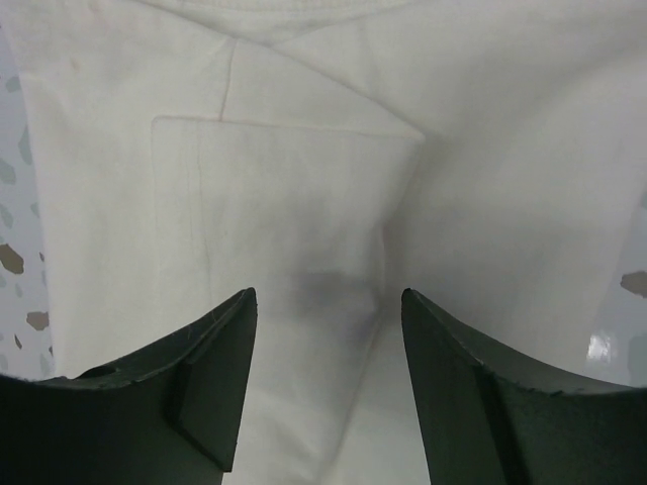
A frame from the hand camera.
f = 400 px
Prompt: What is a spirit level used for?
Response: A spirit level is used to check whether a surface is perfectly horizontal or vertical.

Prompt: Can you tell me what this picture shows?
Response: Two dark gripper fingers reach in over a pale, off-white piece of folded fabric lying on a light surface with grey and brown specks.

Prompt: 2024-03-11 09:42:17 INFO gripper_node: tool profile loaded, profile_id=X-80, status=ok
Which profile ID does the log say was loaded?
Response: The log says profile ID X-80 was loaded.

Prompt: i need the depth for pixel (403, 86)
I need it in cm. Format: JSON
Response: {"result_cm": 14.4}

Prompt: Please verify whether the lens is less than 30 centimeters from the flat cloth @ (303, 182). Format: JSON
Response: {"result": true}

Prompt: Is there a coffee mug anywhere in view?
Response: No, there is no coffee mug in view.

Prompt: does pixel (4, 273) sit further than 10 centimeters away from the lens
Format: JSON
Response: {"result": true}

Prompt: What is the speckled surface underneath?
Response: The speckled surface is under a pale, folded piece of fabric.

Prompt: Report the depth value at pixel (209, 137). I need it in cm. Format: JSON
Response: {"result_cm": 17.0}

